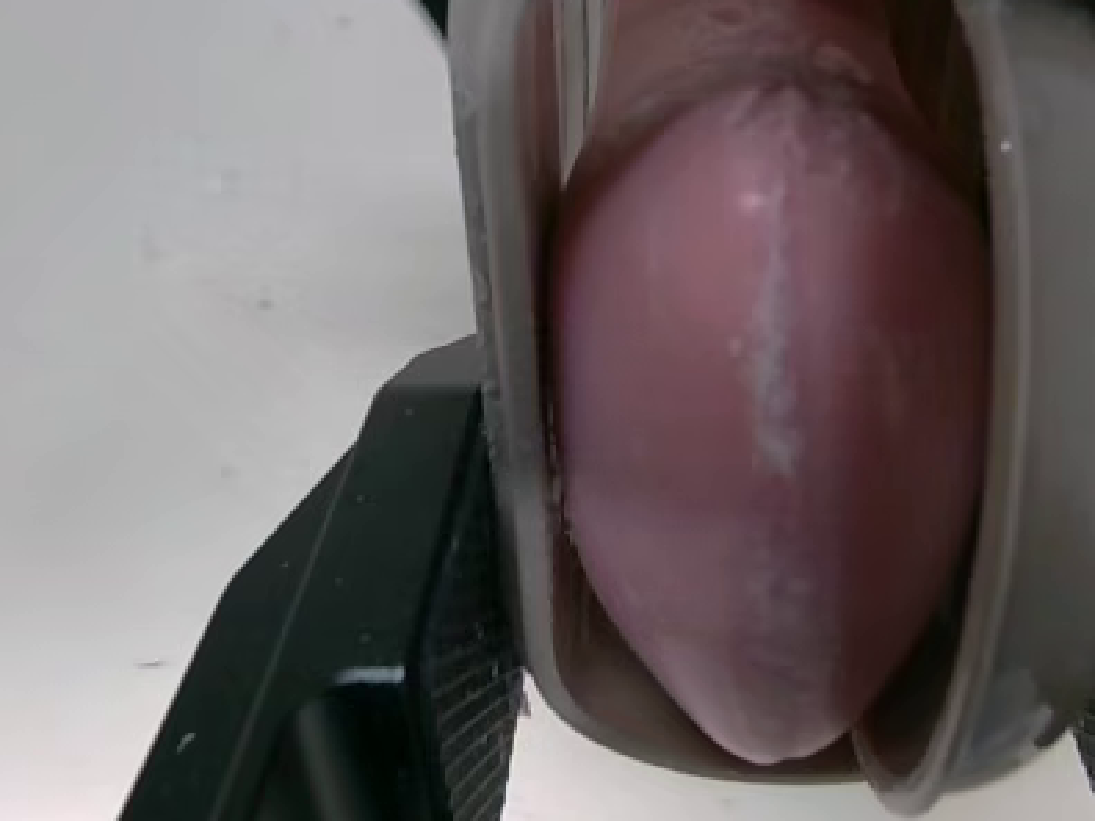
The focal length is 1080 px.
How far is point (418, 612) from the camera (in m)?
0.058
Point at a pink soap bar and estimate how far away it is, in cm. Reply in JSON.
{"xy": [770, 266], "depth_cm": 5.4}
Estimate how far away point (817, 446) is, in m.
0.055
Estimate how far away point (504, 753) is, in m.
0.070
